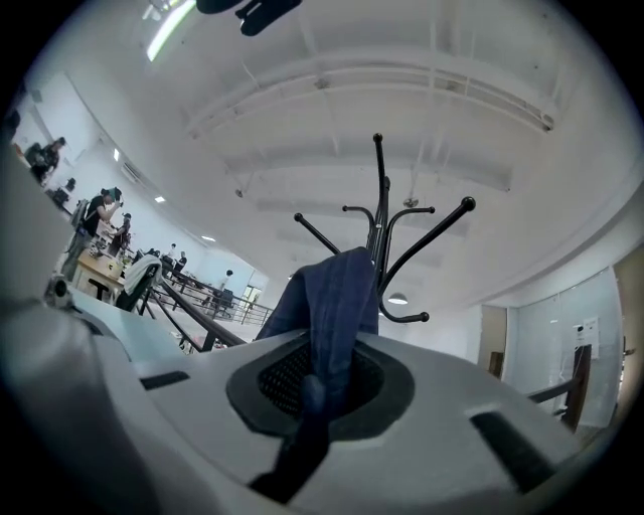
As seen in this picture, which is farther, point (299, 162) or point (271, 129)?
point (299, 162)

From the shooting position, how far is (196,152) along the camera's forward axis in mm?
2411

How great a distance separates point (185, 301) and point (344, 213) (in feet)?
10.82

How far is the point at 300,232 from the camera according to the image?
4.69 metres

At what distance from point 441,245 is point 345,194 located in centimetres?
258.3

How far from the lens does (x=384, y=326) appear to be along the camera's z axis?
5665mm

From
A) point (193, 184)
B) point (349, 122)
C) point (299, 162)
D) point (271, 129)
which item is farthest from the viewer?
point (193, 184)

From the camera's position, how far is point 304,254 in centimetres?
564.2

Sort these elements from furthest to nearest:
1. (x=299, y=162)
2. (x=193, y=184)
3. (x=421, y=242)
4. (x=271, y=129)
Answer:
1. (x=193, y=184)
2. (x=299, y=162)
3. (x=271, y=129)
4. (x=421, y=242)

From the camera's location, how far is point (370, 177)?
2.43 meters

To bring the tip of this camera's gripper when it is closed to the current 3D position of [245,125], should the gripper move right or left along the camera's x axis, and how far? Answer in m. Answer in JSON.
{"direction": "left", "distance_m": 1.328}

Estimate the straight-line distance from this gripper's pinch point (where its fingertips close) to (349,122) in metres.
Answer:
2.50

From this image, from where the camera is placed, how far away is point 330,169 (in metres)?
2.53

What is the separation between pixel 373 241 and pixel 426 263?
4.40m

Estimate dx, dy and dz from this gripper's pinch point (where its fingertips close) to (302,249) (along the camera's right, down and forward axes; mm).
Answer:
(-744, -245, 5332)

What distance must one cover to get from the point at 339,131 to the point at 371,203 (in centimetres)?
153.1

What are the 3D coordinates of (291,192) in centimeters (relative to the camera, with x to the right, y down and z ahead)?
(-74.2, -146.1, 335.2)

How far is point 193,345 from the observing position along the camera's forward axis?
808mm

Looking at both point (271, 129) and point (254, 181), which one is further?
point (254, 181)

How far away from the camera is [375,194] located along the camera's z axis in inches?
107.04

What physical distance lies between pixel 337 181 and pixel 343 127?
1037 millimetres

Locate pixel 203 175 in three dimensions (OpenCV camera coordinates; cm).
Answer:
(-296.7, -198.5, 294.5)

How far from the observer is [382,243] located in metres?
0.34

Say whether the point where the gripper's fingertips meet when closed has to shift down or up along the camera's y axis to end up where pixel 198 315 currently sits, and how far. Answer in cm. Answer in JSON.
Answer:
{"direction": "down", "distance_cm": 38.9}

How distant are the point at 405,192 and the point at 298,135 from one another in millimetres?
2070

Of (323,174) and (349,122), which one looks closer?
(349,122)

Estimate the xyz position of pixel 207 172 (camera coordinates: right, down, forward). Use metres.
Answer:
(-2.782, -1.999, 2.877)
